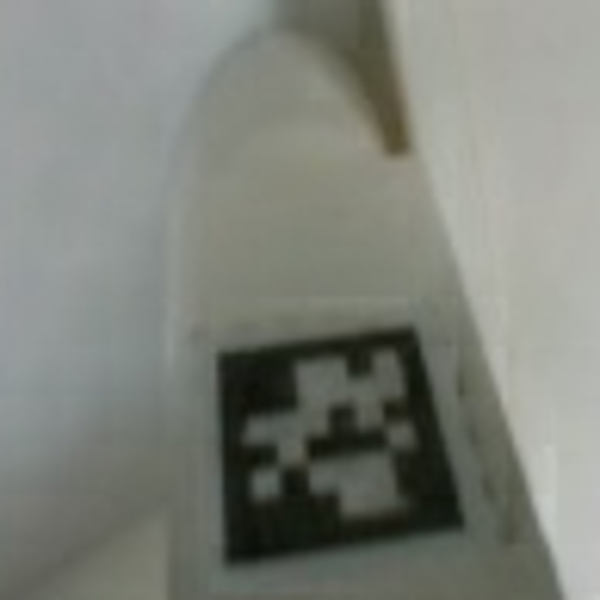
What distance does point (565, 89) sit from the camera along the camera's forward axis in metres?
0.124

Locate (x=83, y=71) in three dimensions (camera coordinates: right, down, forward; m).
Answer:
(-0.032, -0.019, 0.144)

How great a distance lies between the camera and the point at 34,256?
0.150m

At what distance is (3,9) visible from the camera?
0.141m

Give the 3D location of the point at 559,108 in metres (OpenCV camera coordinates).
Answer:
(0.033, -0.014, 0.125)

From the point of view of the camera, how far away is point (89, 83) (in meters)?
0.145

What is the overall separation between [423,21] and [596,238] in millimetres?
30

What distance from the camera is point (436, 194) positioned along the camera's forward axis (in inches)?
4.88

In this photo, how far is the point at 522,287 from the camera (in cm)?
13.0

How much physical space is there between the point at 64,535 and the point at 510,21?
8.6 cm

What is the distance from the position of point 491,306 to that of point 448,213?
1.0 cm

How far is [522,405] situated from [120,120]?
0.207 feet

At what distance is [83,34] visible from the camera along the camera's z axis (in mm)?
143

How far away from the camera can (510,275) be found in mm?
129

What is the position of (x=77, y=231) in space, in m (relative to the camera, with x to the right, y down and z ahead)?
(-0.034, -0.006, 0.150)

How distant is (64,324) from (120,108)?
0.072 ft

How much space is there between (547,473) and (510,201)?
24 millimetres

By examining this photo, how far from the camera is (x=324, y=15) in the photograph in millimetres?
145
